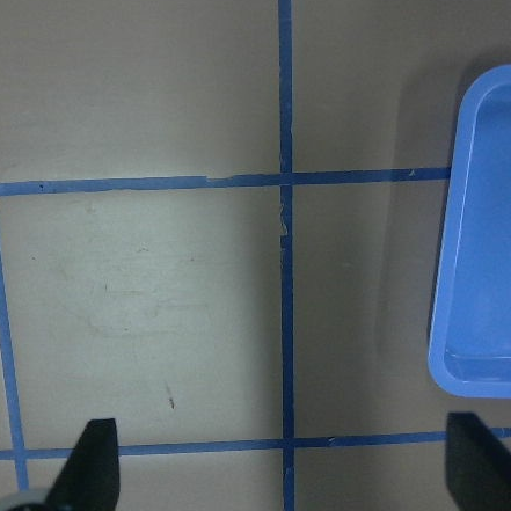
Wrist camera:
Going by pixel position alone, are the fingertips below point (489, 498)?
no
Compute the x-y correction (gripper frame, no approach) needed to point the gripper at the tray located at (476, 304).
7.5 in right, 1.4 in down
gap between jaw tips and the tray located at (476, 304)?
about 14.1 in
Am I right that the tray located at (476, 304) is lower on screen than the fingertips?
no
